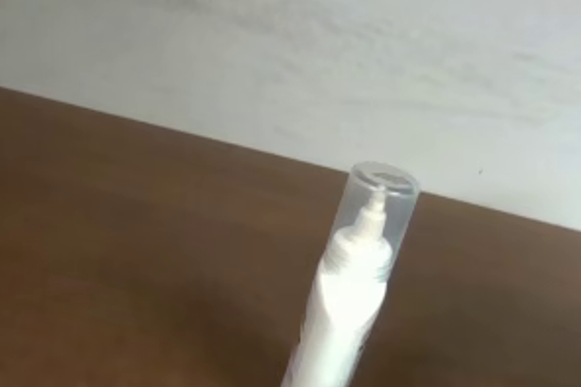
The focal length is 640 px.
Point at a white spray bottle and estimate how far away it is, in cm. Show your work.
Position in the image: (381, 191)
Opposite edges: (309, 300), (372, 322)
Size in the image = √((372 − 309)² + (322 − 300)²) = 67 px
Physical size ≈ 2.8 cm
Distance from the camera = focal length × physical size ÷ size in the image = 640 × 2.8 ÷ 67 = 26.7 cm
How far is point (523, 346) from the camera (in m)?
0.44
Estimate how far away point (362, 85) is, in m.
0.59
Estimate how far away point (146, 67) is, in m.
0.61
